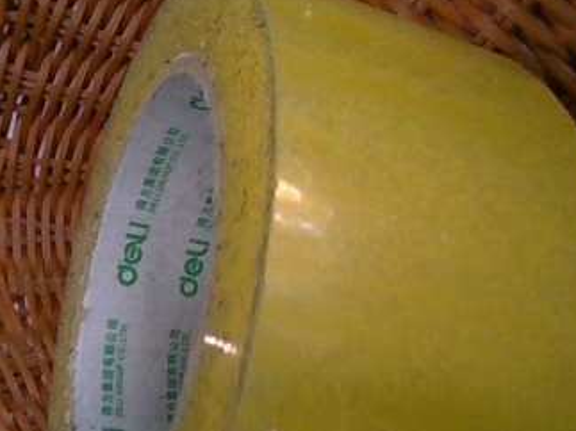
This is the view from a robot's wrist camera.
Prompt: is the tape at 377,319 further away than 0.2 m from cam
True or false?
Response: false

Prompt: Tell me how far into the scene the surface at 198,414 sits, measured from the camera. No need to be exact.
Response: roughly 0.07 m

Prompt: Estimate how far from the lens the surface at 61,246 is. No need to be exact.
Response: roughly 0.22 m

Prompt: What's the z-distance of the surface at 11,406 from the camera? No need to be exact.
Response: roughly 0.19 m

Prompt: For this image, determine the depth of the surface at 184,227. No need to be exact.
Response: roughly 0.14 m

